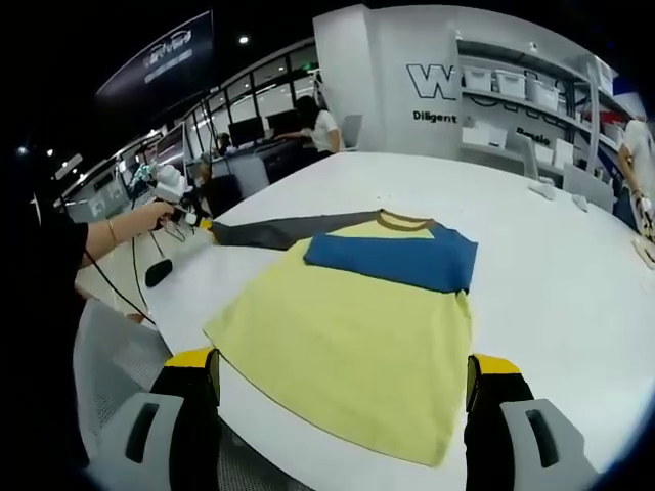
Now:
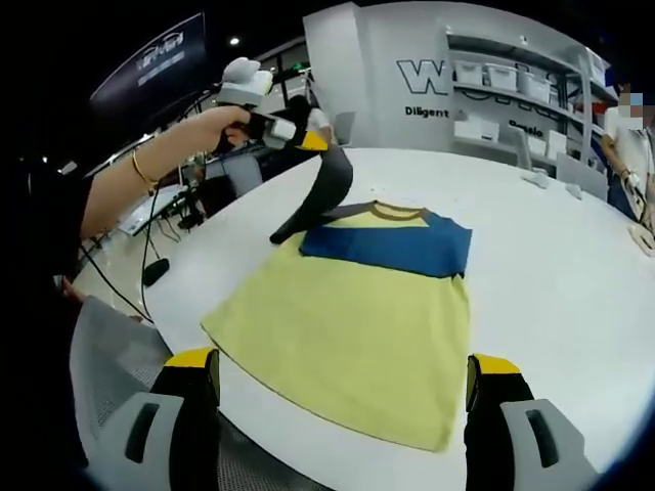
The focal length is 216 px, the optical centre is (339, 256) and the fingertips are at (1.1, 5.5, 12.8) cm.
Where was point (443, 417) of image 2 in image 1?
[439, 432]
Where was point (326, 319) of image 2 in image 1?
[329, 331]
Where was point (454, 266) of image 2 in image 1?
[459, 282]
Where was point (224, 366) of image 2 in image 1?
[225, 370]
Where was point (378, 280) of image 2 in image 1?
[381, 293]
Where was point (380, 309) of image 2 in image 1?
[382, 323]
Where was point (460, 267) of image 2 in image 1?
[464, 283]
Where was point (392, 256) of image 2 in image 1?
[397, 268]
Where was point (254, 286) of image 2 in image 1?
[257, 293]
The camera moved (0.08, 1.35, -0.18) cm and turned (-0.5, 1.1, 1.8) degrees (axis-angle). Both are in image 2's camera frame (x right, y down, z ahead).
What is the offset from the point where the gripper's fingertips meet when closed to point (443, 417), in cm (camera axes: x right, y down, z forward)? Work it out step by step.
Match in image 1: (439, 432)
Lens distortion: too large to triangulate
Estimated depth: about 15.1 cm
Right of the camera: about 10.3 cm
Down from the camera: about 16.0 cm
From the fingertips = (right, down, depth) - fingertips = (10.3, 16.0, 15.1) - (1.1, 5.5, 12.8) = (9.2, 10.5, 2.3) cm
Is that point where the fingertips would close? no
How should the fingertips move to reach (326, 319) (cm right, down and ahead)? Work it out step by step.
Match in image 1: (329, 331)
Lens distortion: too large to triangulate
Estimated depth: about 27.2 cm
Right of the camera: about -1.6 cm
Down from the camera: about 8.3 cm
From the fingertips = (right, down, depth) - fingertips = (-1.6, 8.3, 27.2) - (1.1, 5.5, 12.8) = (-2.7, 2.8, 14.4) cm
Is that point where the fingertips would close? no
